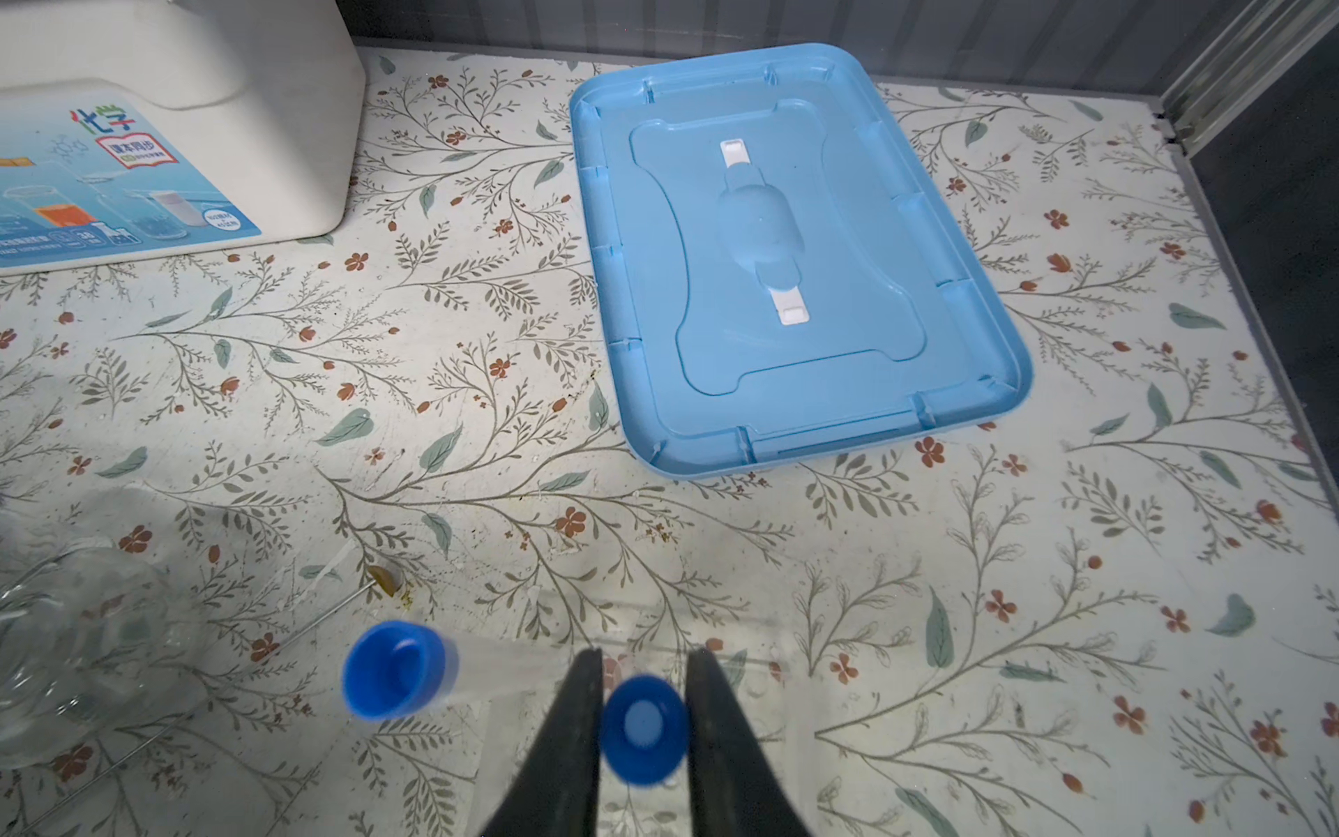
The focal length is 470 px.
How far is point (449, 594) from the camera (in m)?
0.246
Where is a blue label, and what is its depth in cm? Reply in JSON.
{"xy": [104, 193], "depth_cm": 28.4}
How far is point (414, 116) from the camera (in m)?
0.403
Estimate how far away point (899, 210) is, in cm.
33.8
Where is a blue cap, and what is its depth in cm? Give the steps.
Location: (402, 664)
Edge pixels: (376, 625), (418, 710)
Span in the image = √((418 - 376)² + (710 - 625)²) = 95 px
Physical span ≈ 1.7 cm
Distance = focal length · physical span / span in the image = 470 · 1.7 / 95 = 8.4 cm
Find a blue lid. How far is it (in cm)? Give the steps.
Location: (806, 321)
Edge pixels: (598, 286), (953, 217)
Span in the image = √((953 - 598)² + (286 - 217)²) = 362 px
Physical span ≈ 24.6 cm
Distance = focal length · physical span / span in the image = 470 · 24.6 / 362 = 31.9 cm
